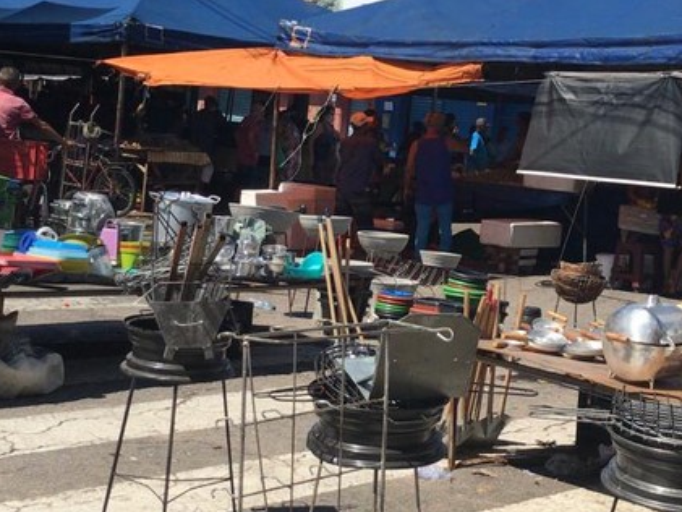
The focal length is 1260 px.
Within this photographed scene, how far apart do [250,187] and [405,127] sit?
420 centimetres

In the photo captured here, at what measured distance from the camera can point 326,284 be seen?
28.0 feet

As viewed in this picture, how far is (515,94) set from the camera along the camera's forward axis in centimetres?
2234

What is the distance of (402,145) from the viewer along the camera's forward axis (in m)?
20.5

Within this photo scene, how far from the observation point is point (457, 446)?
7282mm

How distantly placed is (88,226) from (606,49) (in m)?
6.59

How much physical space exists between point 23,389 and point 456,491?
10.0 ft

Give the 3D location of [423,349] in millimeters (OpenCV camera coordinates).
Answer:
(315, 355, 4795)

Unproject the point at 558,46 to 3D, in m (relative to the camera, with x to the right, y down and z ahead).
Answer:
(2.52, -2.44, 14.55)

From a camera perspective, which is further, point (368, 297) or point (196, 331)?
point (368, 297)

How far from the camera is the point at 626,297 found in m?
14.5

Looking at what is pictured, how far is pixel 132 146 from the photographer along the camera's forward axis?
17.3 meters

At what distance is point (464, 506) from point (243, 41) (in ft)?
44.3

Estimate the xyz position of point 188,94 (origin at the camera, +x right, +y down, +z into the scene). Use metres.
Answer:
(-2.76, -2.92, 22.71)

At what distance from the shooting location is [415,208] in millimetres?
15377

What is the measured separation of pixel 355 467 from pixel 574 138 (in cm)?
1076

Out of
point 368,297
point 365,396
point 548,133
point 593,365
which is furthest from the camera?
point 548,133

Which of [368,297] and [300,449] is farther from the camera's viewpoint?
[368,297]

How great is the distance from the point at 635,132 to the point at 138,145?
7070mm

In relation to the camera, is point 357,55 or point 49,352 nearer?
point 49,352

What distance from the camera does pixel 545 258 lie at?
16863 mm

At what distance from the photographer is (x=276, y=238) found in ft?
33.4

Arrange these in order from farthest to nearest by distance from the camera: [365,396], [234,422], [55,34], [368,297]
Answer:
[55,34]
[368,297]
[234,422]
[365,396]
